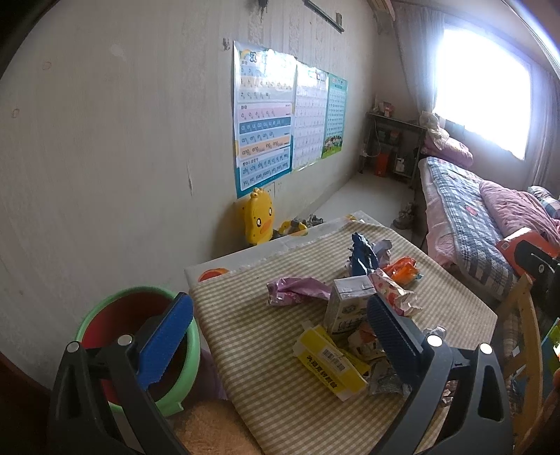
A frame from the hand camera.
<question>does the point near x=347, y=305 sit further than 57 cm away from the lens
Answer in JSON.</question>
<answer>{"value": false}</answer>
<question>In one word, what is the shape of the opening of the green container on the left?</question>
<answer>Round</answer>
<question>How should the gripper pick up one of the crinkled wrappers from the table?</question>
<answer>It should pinch a raised fold of the wrapper gently and lift it slowly.</answer>
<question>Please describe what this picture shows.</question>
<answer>The picture shows a robot's gripper over a wooden table scattered with packets and wrappers, in a room with wall charts, a bed and a bright window.</answer>
